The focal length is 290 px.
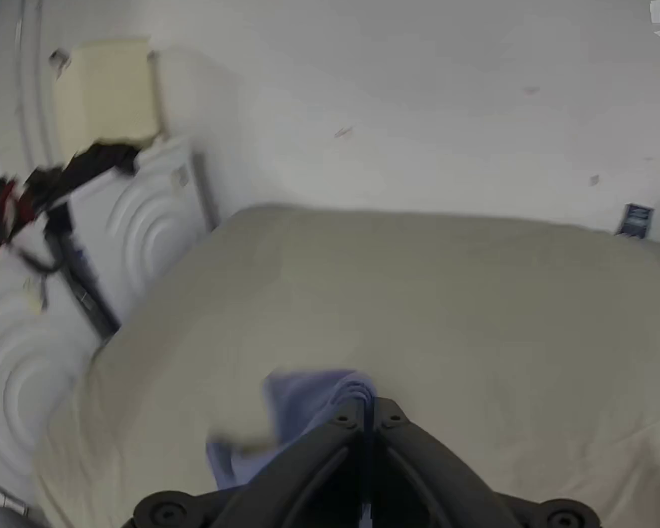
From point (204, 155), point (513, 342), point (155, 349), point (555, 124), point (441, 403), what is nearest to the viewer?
point (441, 403)

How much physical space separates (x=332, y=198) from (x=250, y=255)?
43.9cm

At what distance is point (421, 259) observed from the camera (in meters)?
0.700

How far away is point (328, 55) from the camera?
2.653 ft

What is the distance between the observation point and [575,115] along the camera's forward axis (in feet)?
2.111

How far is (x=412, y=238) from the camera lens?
79.2 cm

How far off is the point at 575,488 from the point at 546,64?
1.124 m

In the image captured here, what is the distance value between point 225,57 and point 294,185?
60.7 cm

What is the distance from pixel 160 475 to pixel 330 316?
434mm

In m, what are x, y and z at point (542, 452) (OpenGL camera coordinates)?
(0.295, -0.271, -0.265)

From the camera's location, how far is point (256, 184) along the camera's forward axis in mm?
1151

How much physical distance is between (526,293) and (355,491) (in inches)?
25.19

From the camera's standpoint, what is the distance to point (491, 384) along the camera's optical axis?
15.02 inches

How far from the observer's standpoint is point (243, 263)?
77.5 cm

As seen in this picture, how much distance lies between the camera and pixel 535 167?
80.0 cm

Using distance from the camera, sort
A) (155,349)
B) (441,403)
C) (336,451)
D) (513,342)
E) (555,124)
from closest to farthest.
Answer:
(336,451) → (441,403) → (513,342) → (155,349) → (555,124)

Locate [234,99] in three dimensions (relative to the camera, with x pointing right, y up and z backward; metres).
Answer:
(-0.390, 0.641, -0.972)

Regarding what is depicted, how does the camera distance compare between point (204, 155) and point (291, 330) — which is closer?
point (291, 330)

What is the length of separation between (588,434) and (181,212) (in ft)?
4.277

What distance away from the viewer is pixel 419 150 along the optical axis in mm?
907

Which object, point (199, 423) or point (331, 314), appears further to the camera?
point (331, 314)

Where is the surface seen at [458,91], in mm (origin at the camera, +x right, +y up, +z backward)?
(397, 576, -758)

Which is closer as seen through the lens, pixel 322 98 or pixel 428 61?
pixel 428 61
